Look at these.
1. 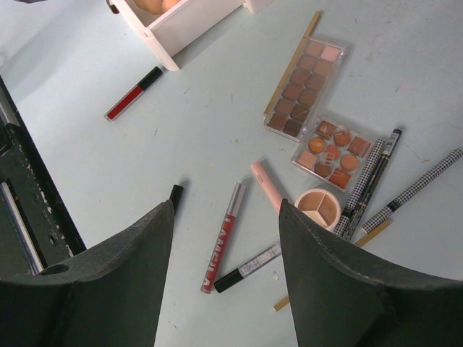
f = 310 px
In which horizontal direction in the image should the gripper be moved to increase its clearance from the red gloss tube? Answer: right
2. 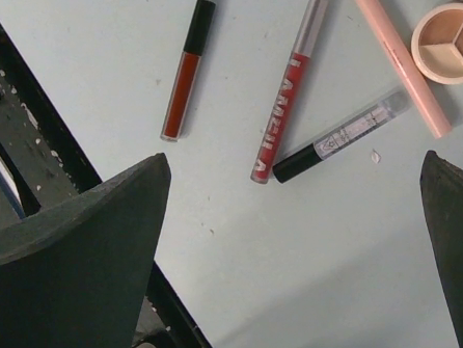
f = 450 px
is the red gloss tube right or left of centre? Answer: right
